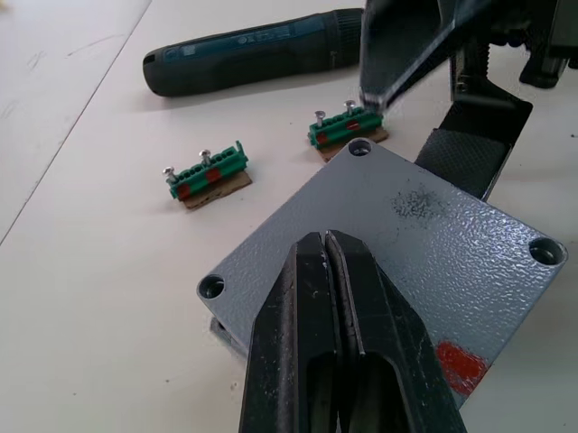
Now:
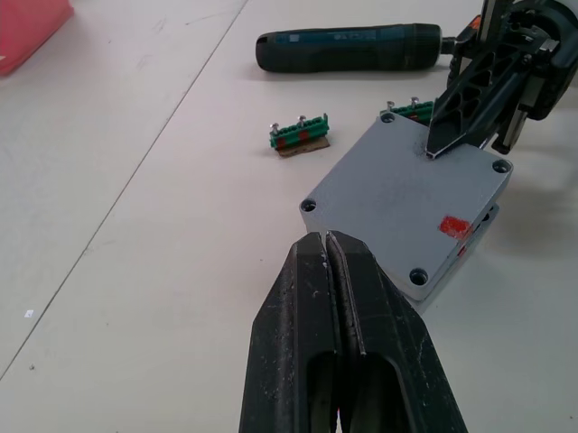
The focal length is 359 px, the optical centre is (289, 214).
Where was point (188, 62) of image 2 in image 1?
[67, 101]
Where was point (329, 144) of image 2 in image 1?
[251, 181]
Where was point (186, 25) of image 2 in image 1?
[67, 57]
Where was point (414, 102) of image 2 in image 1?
[350, 107]
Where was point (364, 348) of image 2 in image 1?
on the gripper
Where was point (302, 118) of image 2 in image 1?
[206, 153]
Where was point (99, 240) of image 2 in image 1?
out of view
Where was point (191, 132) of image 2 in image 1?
[68, 193]
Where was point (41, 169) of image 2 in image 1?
out of view
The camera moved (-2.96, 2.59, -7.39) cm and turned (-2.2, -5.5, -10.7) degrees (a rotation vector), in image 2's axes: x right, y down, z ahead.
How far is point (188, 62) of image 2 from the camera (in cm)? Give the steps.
Same point in image 1: (67, 101)
Lens distortion: small
Corrected for the turn = (67, 101) rotated by (2.2, 5.5, 10.7) degrees = (134, 57)
Parallax in x = 134 - 188 = -54 px
Pixels from centre = 134 - 289 = -155 px
Depth = (focal length · move right - pixels from centre · move ahead) / parallax = (359 · (-2.96) - (-155) · (-7.39)) / (-54) = (-1062.64 - 1145.45) / (-54) = -2208.09 / (-54) = 40.9 cm
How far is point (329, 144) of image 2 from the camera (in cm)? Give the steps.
Same point in image 1: (251, 181)
Lens distortion: small
Corrected for the turn = (251, 181) rotated by (2.2, 5.5, 10.7) degrees = (293, 164)
Parallax in x = 293 - 329 = -36 px
Pixels from centre = 293 - 289 = 4 px
Depth = (focal length · move right - pixels from centre · move ahead) / parallax = (359 · (-2.96) - 4 · (-7.39)) / (-36) = (-1062.64 - (-29.56)) / (-36) = -1033.08 / (-36) = 28.7 cm
